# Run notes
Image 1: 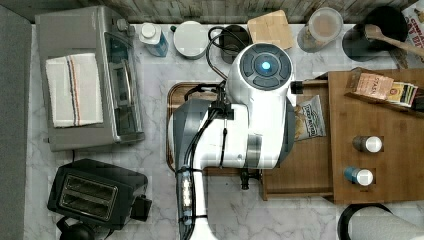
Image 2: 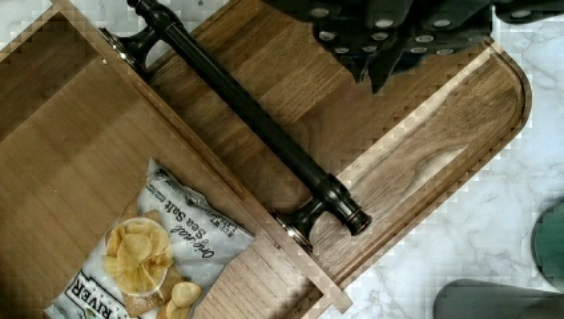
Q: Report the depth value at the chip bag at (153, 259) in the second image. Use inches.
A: about 14.0 inches
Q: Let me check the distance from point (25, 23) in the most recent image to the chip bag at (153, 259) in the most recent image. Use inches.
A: about 12.8 inches
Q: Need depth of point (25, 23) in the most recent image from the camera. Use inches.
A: about 18.5 inches
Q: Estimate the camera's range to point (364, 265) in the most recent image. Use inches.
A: about 16.2 inches
